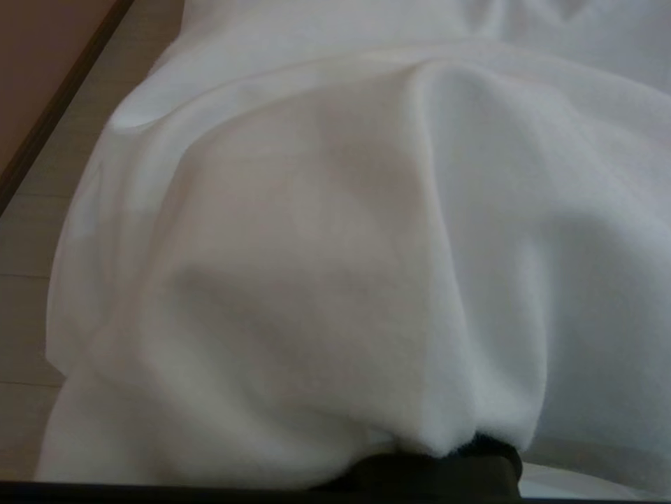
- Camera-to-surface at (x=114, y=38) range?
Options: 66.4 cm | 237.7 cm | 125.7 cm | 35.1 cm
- 125.7 cm
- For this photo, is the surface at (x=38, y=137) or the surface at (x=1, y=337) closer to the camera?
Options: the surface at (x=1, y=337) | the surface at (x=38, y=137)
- the surface at (x=1, y=337)
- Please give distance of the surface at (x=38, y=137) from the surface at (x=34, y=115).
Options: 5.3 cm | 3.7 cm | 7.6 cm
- 5.3 cm
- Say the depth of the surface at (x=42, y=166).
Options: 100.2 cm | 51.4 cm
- 100.2 cm
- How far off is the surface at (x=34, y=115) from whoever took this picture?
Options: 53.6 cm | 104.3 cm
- 104.3 cm
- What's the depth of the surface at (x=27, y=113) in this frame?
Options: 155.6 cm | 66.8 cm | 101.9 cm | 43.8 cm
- 101.9 cm
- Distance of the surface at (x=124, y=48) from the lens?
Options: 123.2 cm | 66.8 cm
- 123.2 cm
